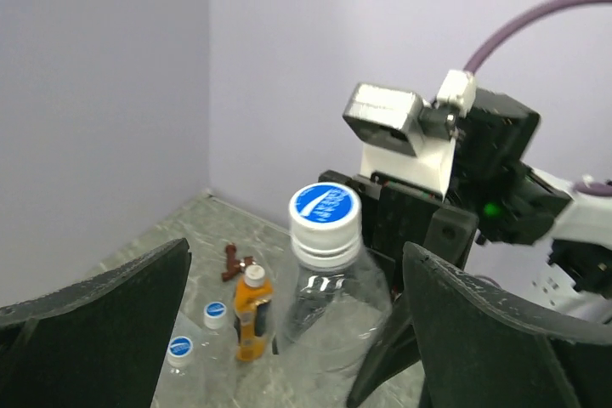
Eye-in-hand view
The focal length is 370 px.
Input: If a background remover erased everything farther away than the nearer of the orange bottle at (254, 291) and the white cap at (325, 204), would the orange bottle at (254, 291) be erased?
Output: yes
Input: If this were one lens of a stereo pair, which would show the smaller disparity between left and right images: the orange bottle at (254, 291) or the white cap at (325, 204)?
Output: the orange bottle
